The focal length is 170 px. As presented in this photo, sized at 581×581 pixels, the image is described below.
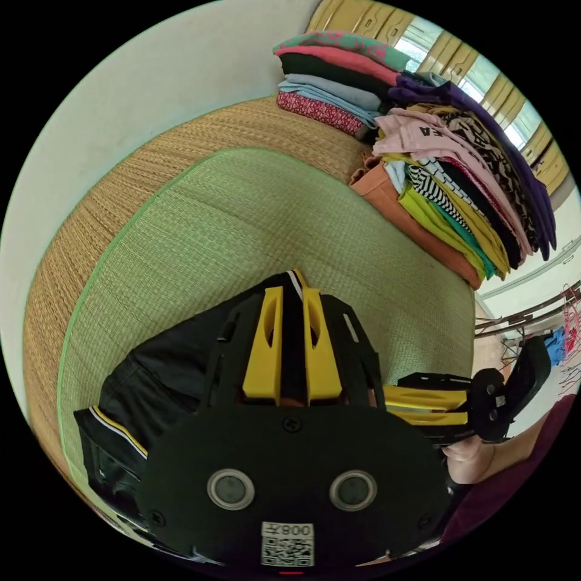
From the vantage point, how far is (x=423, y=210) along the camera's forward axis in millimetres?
329

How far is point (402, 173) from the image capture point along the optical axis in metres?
0.300

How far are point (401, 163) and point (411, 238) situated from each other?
0.214 m

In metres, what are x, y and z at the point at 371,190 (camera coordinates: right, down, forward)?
(0.211, -0.277, 0.373)

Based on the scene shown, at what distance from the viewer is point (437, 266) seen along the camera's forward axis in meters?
0.410

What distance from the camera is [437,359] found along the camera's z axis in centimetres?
31.3

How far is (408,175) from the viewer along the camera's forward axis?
11.75 inches

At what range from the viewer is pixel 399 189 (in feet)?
1.079

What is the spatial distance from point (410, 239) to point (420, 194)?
138mm

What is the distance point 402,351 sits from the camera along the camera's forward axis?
0.979ft

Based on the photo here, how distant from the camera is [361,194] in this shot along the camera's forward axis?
0.392 m

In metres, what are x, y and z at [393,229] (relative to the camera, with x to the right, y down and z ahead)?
(0.279, -0.181, 0.401)

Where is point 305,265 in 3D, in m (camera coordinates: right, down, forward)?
(0.024, -0.049, 0.279)

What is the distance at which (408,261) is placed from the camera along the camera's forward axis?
380 millimetres
